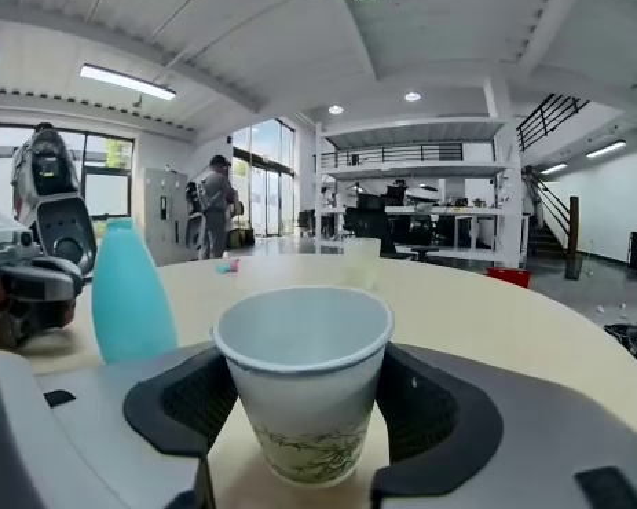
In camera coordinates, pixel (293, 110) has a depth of 9 feet.
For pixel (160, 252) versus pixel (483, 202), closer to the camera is pixel (483, 202).
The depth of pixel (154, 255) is 10 feet.
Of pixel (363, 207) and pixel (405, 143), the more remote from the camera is pixel (405, 143).
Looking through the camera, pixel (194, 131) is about 12 feet away.
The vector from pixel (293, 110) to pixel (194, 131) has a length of 8 feet.
